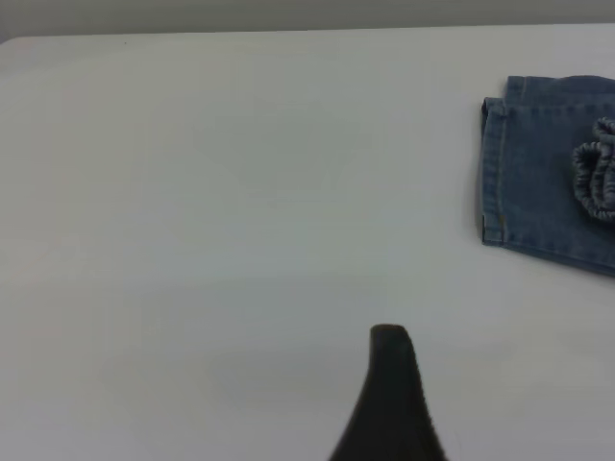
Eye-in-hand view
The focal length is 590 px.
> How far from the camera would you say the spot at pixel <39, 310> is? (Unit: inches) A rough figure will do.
roughly 19 in
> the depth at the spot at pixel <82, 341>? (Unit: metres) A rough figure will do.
roughly 0.47 m
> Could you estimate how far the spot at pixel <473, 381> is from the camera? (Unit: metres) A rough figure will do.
roughly 0.44 m
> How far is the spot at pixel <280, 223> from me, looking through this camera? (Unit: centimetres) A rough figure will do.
roughly 53 cm
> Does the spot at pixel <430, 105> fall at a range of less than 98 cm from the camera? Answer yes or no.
yes
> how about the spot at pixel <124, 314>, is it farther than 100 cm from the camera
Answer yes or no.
no
